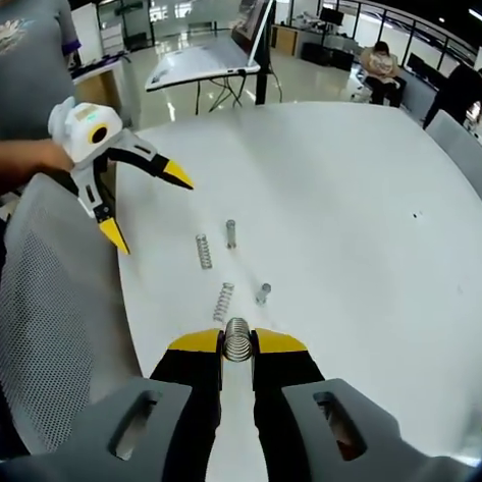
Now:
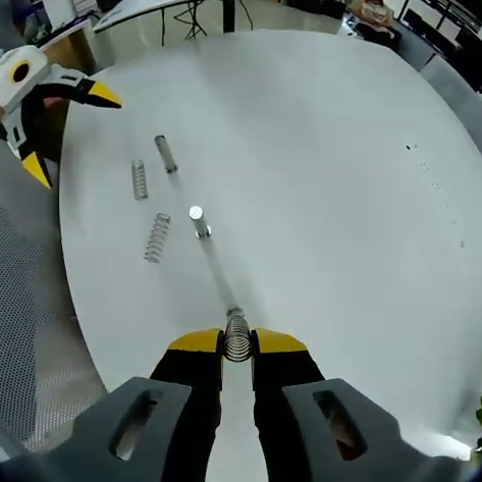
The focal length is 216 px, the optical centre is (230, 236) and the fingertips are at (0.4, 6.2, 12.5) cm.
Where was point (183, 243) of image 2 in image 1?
[244, 307]
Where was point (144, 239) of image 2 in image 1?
[212, 304]
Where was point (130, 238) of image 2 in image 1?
[198, 302]
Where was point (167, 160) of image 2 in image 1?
[230, 238]
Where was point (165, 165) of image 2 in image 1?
[227, 242]
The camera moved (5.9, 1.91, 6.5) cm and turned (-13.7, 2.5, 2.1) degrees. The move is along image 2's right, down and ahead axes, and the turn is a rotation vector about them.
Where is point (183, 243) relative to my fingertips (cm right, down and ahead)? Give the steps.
Same point in image 1: (244, 307)
Lens distortion: small
Without the rotation = (244, 307) rotated by (13.7, -2.5, -2.1) degrees = (236, 253)
Shift in x = 236 - 183 = 53 px
Pixels from centre = 236 - 230 = 6 px
Depth = (focal length × move right - pixels from centre × move ahead) / shift = (216 × 5.9 - 6 × 6.5) / 53 = (1274.4 - 39) / 53 = 1235.4 / 53 = 23.3 cm
Right of the camera = (x - centre x) × depth / focal length = (183 - 230) × 23.3 / 216 = -5.1 cm
Down from the camera = (y - centre y) × depth / focal length = (243 - 236) × 23.3 / 216 = 0.8 cm
From the fingertips = (right, down, depth) - fingertips = (-5.1, 0.8, 23.3) - (0.4, 6.2, 12.5) = (-5.5, -5.4, 10.8) cm
Between the fingers? no
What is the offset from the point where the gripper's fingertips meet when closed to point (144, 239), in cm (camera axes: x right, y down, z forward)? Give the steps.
Same point in image 1: (212, 304)
Lens distortion: small
Without the rotation = (212, 304) rotated by (13.7, -2.5, -2.1) degrees = (205, 251)
Shift in x = 205 - 144 = 61 px
Pixels from centre = 205 - 230 = -25 px
Depth = (focal length × move right - pixels from centre × move ahead) / shift = (216 × 5.9 - (-25) × 6.5) / 61 = (1274.4 - (-162.5)) / 61 = 1436.9 / 61 = 23.6 cm
Right of the camera ≈ -10.0 cm
Down from the camera ≈ 0.5 cm
From the fingertips = (right, down, depth) - fingertips = (-10.0, 0.5, 23.6) - (0.4, 6.2, 12.5) = (-10.4, -5.7, 11.1) cm
Between the fingers? no
